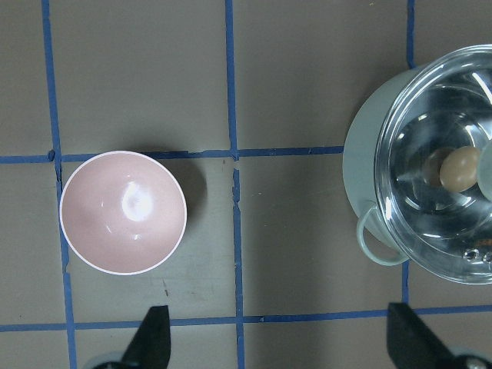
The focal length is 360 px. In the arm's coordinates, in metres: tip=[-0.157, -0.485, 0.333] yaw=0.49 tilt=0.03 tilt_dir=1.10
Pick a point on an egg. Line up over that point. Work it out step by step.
Egg: pixel (458, 169)
Where the gripper would land: (250, 205)
Error right in the picture ≈ 0.242 m
Error up in the picture ≈ 0.052 m
Picture right, in the arm's axes = (cos(yaw), sin(yaw)) = (cos(0.49), sin(0.49)) = (0.882, 0.471)
Picture up, in the arm's axes = (-sin(yaw), cos(yaw)) = (-0.471, 0.882)
Move = error right × picture right + error up × picture up = 0.242 × (0.882, 0.471) + 0.052 × (-0.471, 0.882) = (0.189, 0.160) m
Goal = tip + move = (-0.157, -0.485) + (0.189, 0.160) = (0.032, -0.325) m
Length of the move = √(0.189² + 0.160²) = 0.248 m
Lined up to begin with (within 0.02 m)? 0.248 ≥ 0.02, so no
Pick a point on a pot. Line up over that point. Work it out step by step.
Pot: pixel (417, 151)
Where the gripper would land: (250, 205)
Error right in the picture ≈ 0.214 m
Error up in the picture ≈ 0.073 m
Picture right, in the arm's axes = (cos(yaw), sin(yaw)) = (cos(0.49), sin(0.49)) = (0.882, 0.471)
Picture up, in the arm's axes = (-sin(yaw), cos(yaw)) = (-0.471, 0.882)
Move = error right × picture right + error up × picture up = 0.214 × (0.882, 0.471) + 0.073 × (-0.471, 0.882) = (0.154, 0.165) m
Goal = tip + move = (-0.157, -0.485) + (0.154, 0.165) = (-0.003, -0.320) m
Length of the move = √(0.154² + 0.165²) = 0.226 m
Lined up to begin with (within 0.02 m)? 0.226 ≥ 0.02, so no
